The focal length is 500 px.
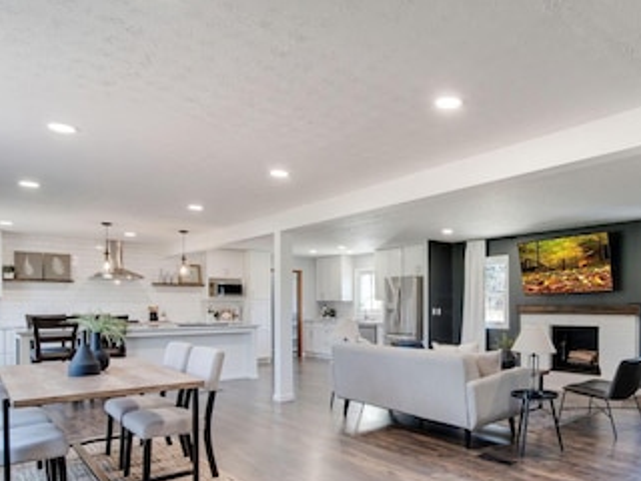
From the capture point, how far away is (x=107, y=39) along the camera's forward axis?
2.76 metres

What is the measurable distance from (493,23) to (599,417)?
15.0 feet

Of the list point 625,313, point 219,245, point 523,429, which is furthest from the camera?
point 219,245

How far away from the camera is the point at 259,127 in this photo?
377cm

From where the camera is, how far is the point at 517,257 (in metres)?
8.20

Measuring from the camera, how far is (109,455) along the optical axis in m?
4.50

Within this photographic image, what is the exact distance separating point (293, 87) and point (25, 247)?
8.54m

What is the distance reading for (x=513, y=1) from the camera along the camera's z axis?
79.7 inches

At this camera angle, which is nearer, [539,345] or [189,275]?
[539,345]

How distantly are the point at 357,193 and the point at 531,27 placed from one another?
340 centimetres

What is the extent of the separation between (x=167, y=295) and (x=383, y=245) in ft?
14.5

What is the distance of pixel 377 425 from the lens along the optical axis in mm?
5012

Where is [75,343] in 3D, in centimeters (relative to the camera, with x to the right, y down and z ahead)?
(-277, 130, 671)

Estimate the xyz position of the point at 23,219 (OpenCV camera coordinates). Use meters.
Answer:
(-3.97, -0.18, 8.42)

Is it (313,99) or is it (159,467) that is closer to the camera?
(313,99)

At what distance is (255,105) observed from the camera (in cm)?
338

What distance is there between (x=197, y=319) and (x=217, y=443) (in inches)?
253

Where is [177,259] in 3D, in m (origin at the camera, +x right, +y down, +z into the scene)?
(-2.66, 0.49, 11.03)

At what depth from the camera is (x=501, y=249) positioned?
857 cm

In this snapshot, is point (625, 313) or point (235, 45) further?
point (625, 313)

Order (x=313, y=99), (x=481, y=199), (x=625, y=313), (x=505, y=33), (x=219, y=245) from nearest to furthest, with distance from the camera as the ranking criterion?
(x=505, y=33) → (x=313, y=99) → (x=481, y=199) → (x=625, y=313) → (x=219, y=245)

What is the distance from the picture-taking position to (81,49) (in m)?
2.89

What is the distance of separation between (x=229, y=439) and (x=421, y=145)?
319 centimetres
